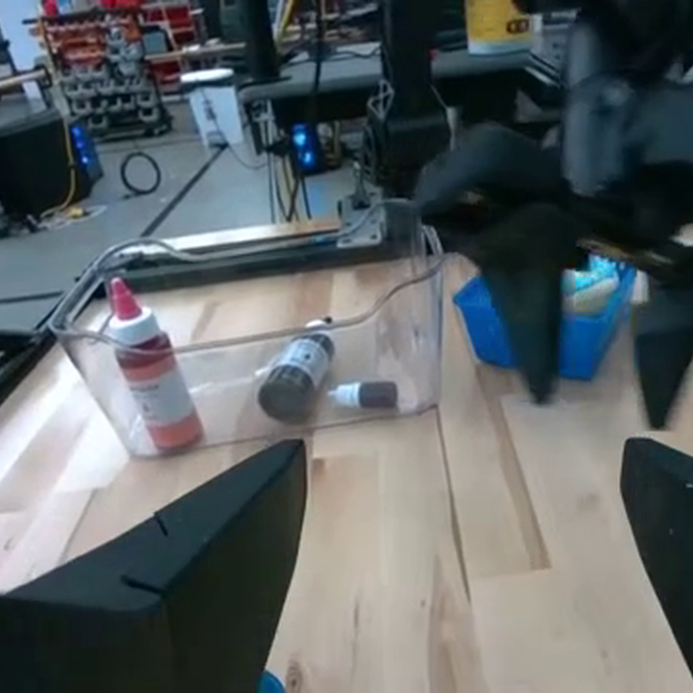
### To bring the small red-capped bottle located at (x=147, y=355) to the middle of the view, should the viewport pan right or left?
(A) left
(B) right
A

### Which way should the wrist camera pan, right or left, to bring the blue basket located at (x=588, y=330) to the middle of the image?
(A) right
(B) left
A

